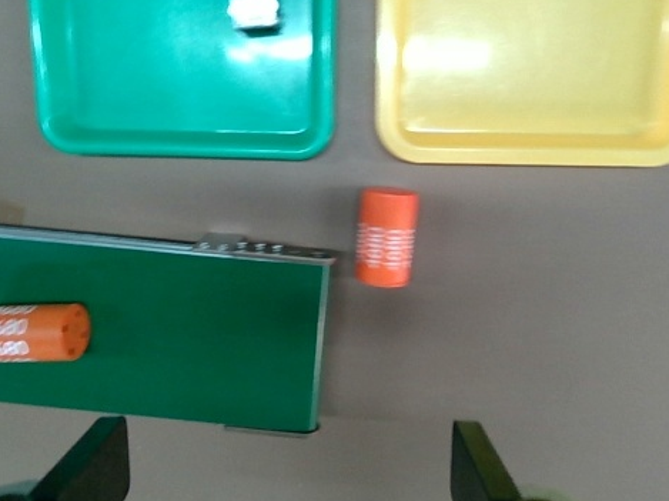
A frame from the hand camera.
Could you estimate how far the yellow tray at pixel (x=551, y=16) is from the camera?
45.7 centimeters

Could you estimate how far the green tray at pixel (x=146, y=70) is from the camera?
48.1 centimeters

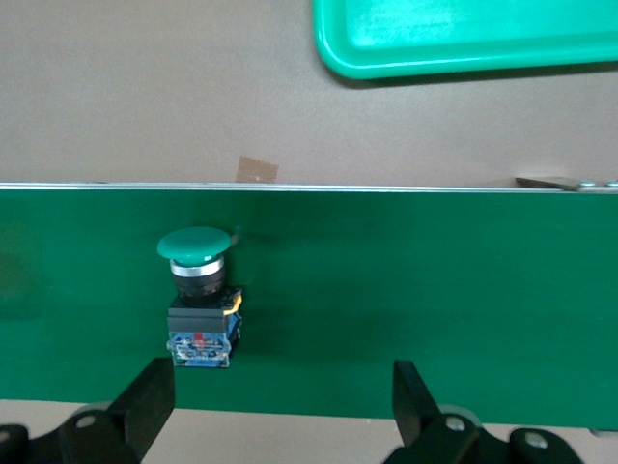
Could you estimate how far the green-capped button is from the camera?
20.2 centimeters

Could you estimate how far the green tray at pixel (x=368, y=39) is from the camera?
25.3 centimeters

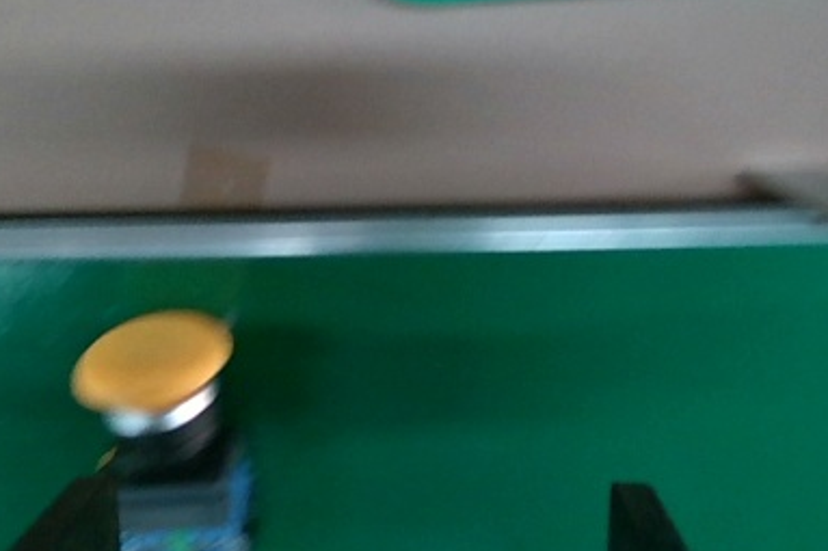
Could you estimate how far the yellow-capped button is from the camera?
22.6 centimeters

